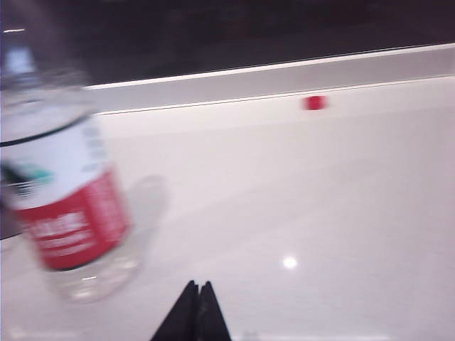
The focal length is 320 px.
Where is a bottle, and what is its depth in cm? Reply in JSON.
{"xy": [60, 193], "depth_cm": 18.8}
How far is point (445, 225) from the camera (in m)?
0.254
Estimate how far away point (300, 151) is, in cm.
39.7
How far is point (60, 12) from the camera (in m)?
0.585
